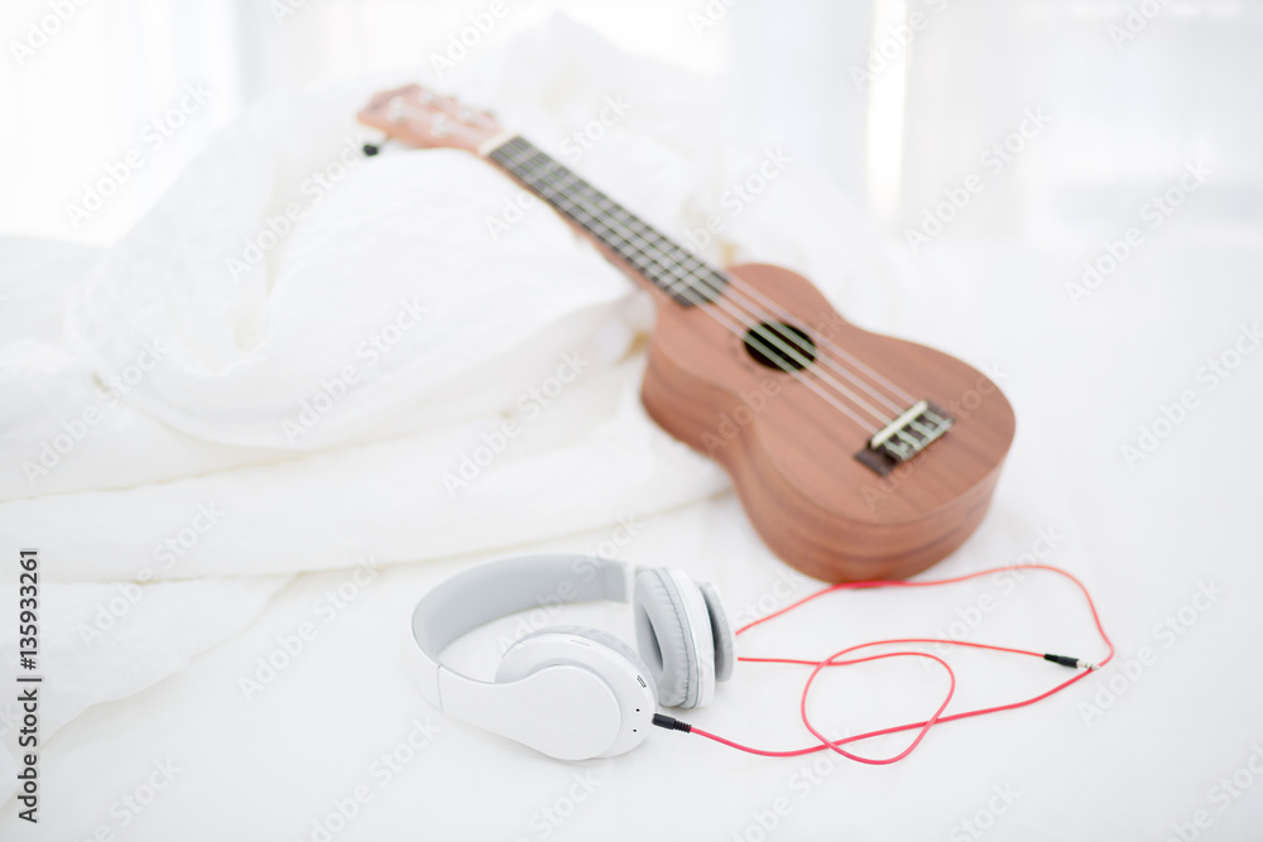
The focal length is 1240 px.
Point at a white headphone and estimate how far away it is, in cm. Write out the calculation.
Pixel: (576, 659)
Opposite edges: (422, 652), (733, 652)
Apparent size = 733 - 422 = 311 px
Real size ≈ 16.1 cm
Depth = focal length · real size / apparent size = 1240 · 16.1 / 311 = 64.2 cm
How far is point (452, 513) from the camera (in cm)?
78.6
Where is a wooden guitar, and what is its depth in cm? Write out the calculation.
Pixel: (773, 378)
Opposite edges: (394, 90), (970, 529)
Apparent size = √((970 - 394)² + (529 - 90)²) = 724 px
Real size ≈ 49.2 cm
Depth = focal length · real size / apparent size = 1240 · 49.2 / 724 = 84.3 cm
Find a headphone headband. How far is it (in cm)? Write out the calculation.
Pixel: (505, 598)
Opposite edges: (414, 639), (624, 563)
Apparent size = √((624 - 414)² + (639 - 563)²) = 223 px
Real size ≈ 13.2 cm
Depth = focal length · real size / apparent size = 1240 · 13.2 / 223 = 73.4 cm
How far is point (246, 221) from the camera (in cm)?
91.3
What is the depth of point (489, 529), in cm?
79.5
